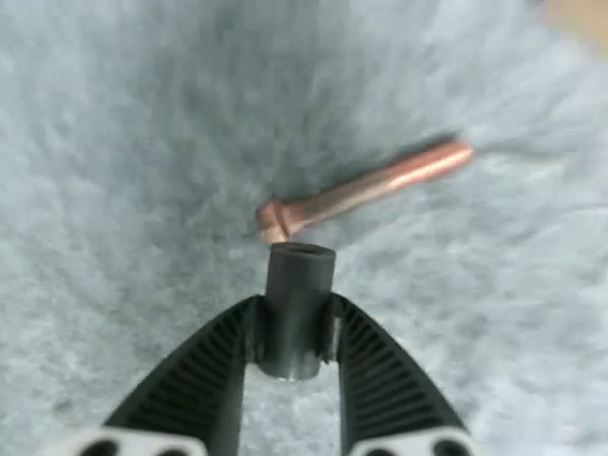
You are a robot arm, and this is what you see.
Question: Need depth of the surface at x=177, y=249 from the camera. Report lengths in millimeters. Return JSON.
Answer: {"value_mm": 155}

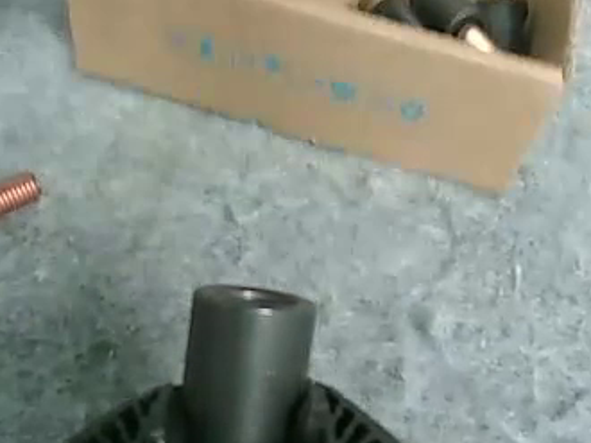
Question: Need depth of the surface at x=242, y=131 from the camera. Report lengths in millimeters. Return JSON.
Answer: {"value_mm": 270}

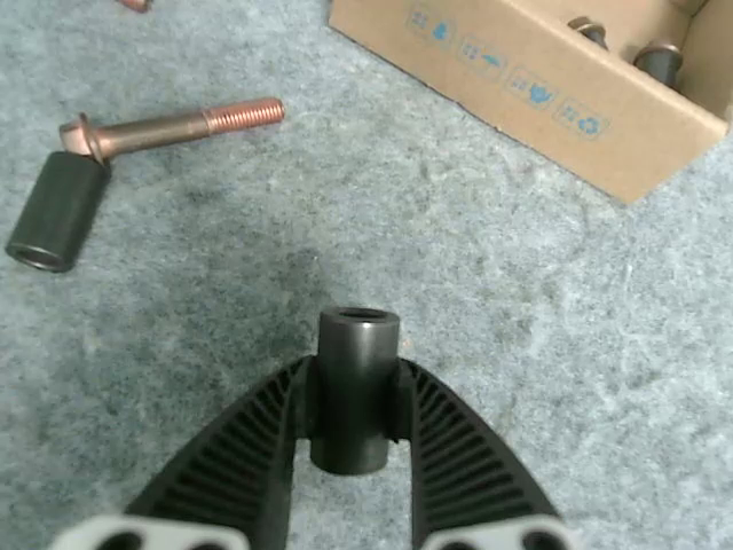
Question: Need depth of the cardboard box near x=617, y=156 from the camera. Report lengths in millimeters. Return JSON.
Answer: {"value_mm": 201}

